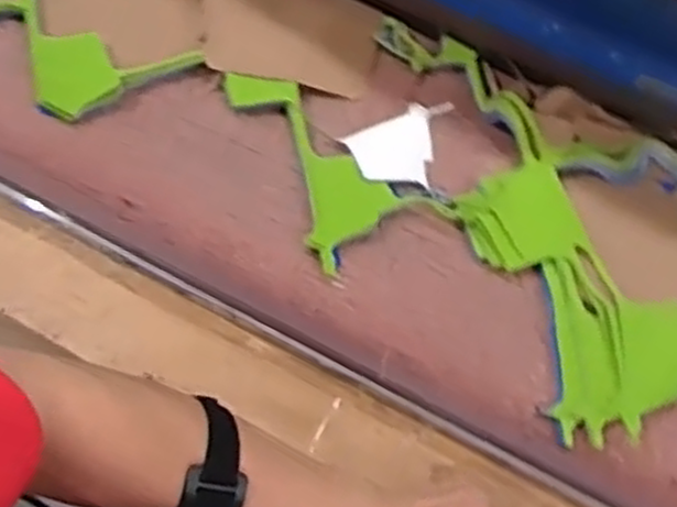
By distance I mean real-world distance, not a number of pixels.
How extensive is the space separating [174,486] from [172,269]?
20.4 centimetres

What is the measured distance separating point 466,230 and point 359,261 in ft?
0.272

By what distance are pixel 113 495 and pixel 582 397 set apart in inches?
12.53

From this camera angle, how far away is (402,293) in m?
0.605

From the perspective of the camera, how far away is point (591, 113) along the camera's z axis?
2.115 feet

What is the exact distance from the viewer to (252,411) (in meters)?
0.598

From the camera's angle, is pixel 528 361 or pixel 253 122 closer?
pixel 528 361

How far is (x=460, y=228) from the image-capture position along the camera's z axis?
24.38 inches

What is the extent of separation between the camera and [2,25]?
0.678m

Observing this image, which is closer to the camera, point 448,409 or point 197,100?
point 448,409

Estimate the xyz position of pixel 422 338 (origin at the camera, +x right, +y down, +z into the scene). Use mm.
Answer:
(60, 61, 595)

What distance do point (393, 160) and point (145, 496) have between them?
0.312 m

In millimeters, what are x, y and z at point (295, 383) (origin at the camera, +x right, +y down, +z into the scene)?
(-32, 96, 610)

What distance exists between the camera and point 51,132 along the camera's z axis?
646mm

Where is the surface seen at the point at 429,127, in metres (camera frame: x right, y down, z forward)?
(0.072, -0.100, 0.652)

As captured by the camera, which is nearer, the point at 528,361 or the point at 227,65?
the point at 528,361

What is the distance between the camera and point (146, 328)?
2.039 ft

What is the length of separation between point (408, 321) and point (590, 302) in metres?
0.129

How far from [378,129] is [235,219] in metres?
0.133

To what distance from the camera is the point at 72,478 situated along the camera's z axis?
43.7 centimetres

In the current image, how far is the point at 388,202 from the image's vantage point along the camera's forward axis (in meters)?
0.619
